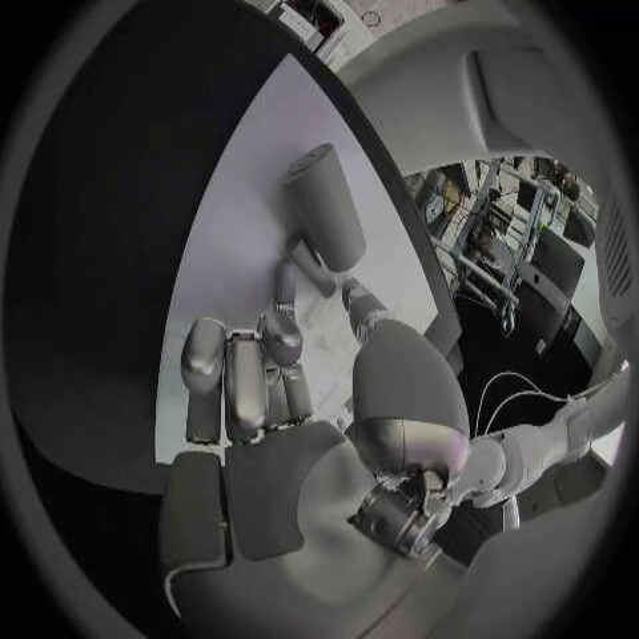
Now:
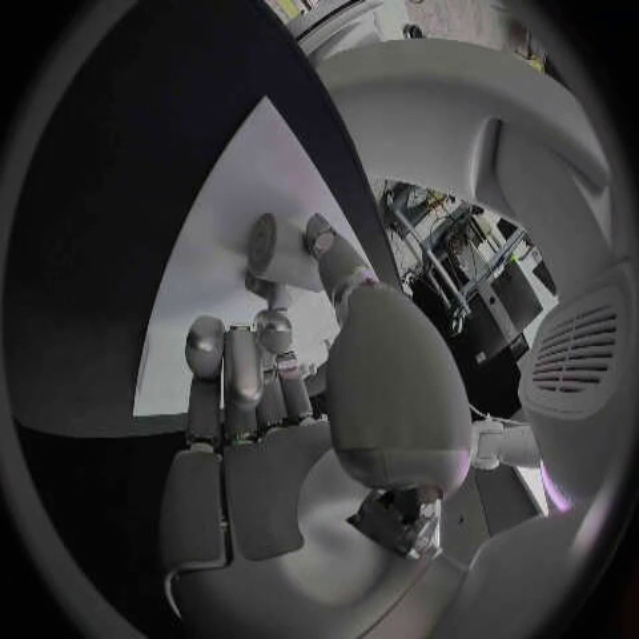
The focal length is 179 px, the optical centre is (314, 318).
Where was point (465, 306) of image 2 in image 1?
[512, 297]
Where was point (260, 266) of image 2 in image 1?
moved
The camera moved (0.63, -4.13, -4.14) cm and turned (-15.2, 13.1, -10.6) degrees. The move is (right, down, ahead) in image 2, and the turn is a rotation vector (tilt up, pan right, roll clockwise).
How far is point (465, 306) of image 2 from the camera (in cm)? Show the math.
In image 1: (512, 297)
Lens distortion: too large to triangulate
Estimated depth ≈ 82.2 cm
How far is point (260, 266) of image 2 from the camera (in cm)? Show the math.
In image 1: it moved, so can't triangulate
Estimated depth ≈ 10.3 cm
